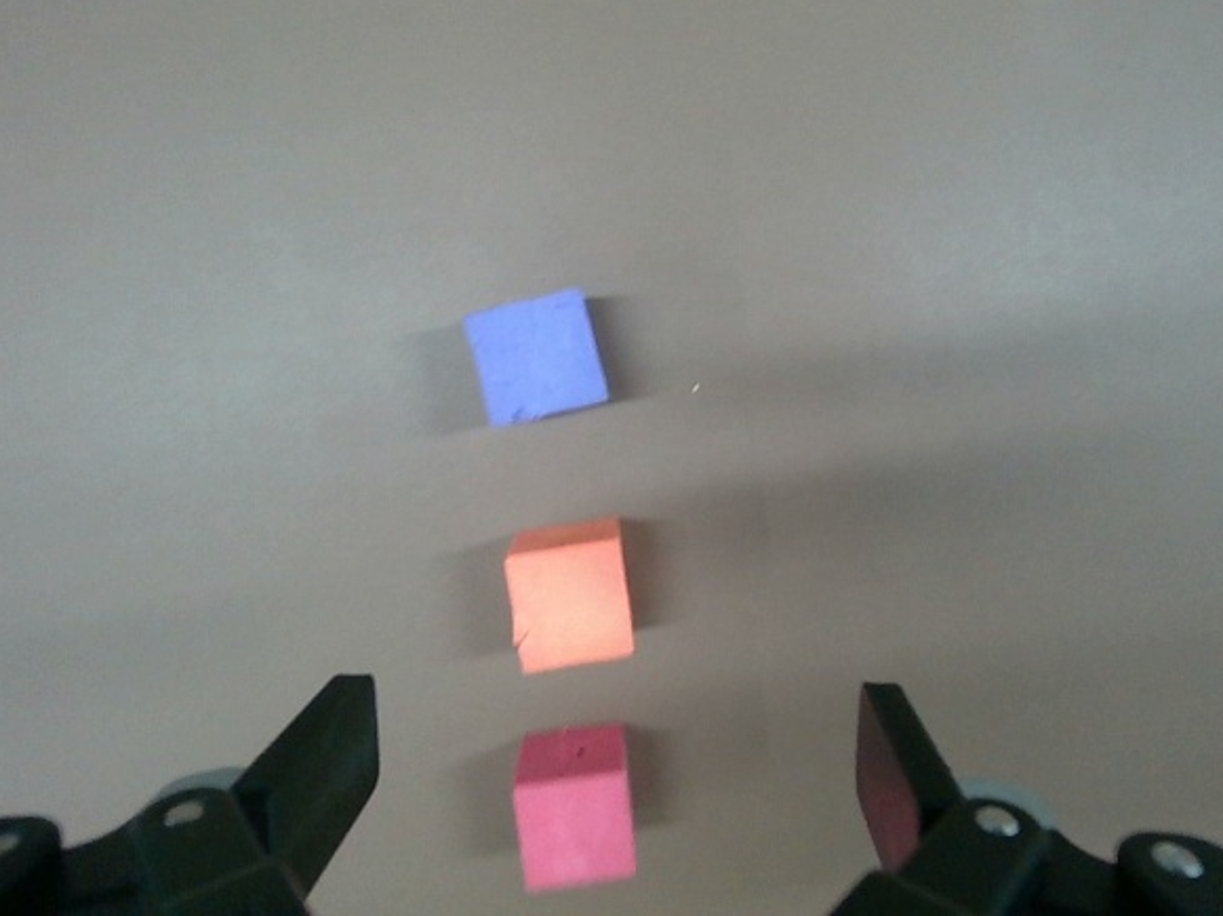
Toward the red-pink cube near [573, 799], the orange block near [565, 569] must move in the image in this vertical direction: down.
Along the image's vertical axis, the purple-blue cube near [535, 356] is displaced from the red-pink cube near [573, 799] in this direction: up.
